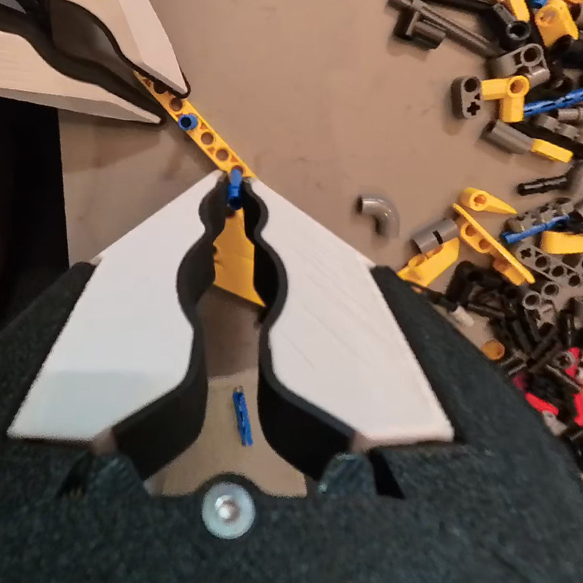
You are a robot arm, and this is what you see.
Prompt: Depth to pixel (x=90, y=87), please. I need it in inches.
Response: 4.8 in

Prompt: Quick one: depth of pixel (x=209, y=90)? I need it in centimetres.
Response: 15.5 cm

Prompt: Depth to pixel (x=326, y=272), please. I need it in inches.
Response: 3.8 in

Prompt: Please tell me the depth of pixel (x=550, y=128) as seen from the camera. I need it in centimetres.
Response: 16.8 cm

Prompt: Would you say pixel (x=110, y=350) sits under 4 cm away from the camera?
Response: no

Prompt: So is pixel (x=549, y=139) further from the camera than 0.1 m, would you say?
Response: yes

